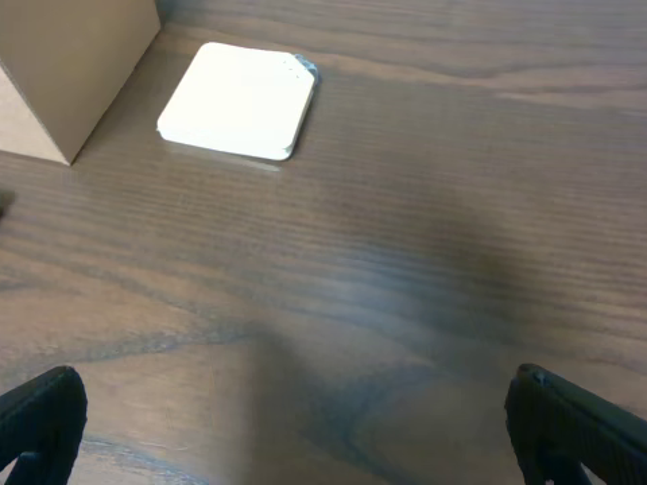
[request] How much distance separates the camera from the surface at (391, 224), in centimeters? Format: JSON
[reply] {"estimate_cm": 22.8}
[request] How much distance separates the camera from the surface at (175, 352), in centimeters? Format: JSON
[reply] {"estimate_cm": 18.8}
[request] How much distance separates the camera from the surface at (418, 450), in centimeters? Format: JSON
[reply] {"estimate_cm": 17.5}
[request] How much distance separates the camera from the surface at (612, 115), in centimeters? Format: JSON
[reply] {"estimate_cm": 27.7}
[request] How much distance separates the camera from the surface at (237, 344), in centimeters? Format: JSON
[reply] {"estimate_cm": 19.2}
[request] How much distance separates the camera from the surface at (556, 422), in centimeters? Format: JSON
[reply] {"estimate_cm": 8.1}
